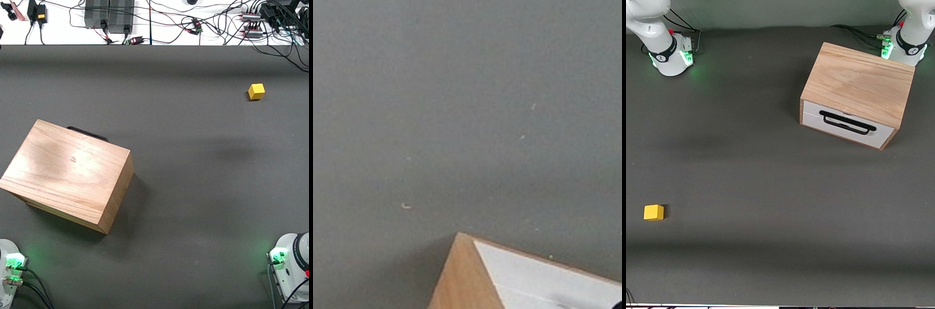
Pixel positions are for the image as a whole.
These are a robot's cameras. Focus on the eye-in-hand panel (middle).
I'd like the distance from the camera to the spot at pixel (528,182).
58.7 cm
How far apart, point to point, are the spot at pixel (464,43) and the spot at pixel (528,182)?
14.1 cm
What's the depth of the spot at pixel (556,229) in this frame?
60.0 cm
The spot at pixel (455,290) closer than 80 cm to the lens? Reply YES or NO.
YES
The spot at pixel (565,76) — depth?
57.3 cm
How far is the spot at pixel (414,30) from me, looking through this camera?
54.3 cm
Find the depth of the spot at pixel (464,43).
55.2 cm
